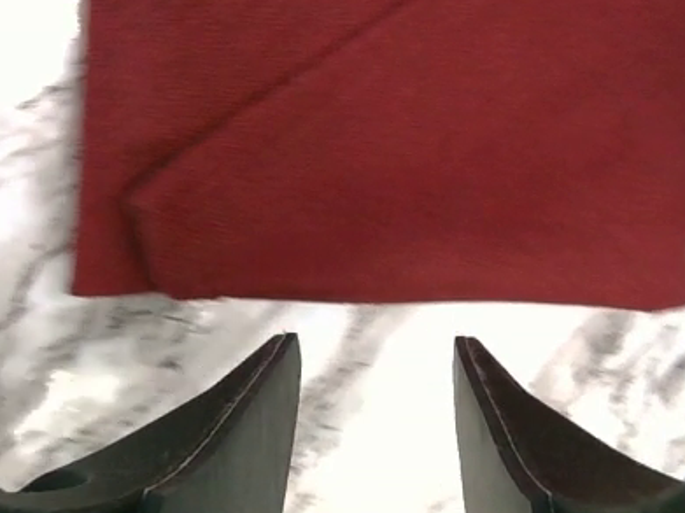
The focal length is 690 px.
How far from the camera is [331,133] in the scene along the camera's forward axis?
19.2 cm

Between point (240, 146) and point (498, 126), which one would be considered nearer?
point (240, 146)

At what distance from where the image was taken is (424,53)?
204mm

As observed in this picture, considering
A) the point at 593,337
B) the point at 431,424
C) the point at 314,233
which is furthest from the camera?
the point at 593,337

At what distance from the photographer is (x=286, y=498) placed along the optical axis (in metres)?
0.22

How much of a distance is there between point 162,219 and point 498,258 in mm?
108

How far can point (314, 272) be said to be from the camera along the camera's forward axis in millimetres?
187

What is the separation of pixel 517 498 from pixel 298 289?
0.12 metres

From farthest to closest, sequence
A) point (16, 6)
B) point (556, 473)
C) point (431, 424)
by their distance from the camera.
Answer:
point (431, 424), point (16, 6), point (556, 473)

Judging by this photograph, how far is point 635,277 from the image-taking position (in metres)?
0.26

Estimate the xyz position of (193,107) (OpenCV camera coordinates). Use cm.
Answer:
(-3.6, -3.6, 17.2)

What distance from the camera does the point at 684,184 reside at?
24.7 cm

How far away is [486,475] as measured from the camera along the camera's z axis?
0.08 meters

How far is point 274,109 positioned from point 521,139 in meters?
0.09

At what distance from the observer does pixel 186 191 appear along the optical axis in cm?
17.2

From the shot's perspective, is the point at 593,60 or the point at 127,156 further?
the point at 593,60

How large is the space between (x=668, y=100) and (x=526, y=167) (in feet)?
0.22

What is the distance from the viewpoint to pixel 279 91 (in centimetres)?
18.3

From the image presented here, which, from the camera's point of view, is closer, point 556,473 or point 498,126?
point 556,473

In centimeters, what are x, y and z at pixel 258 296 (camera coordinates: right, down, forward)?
(-2.2, 1.1, 18.2)

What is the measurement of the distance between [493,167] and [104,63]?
11.8 cm

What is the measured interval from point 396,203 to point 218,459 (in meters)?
0.13

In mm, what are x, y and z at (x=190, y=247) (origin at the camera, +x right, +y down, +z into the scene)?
(-37, -2, 173)
